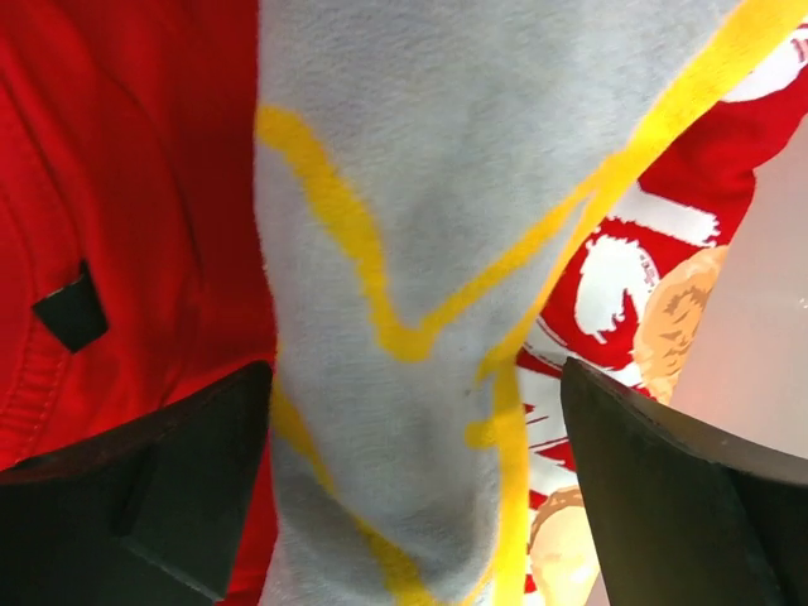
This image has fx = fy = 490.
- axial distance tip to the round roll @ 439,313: Round roll not found.
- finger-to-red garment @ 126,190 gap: 3.5 in.
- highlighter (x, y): No highlighter in view.
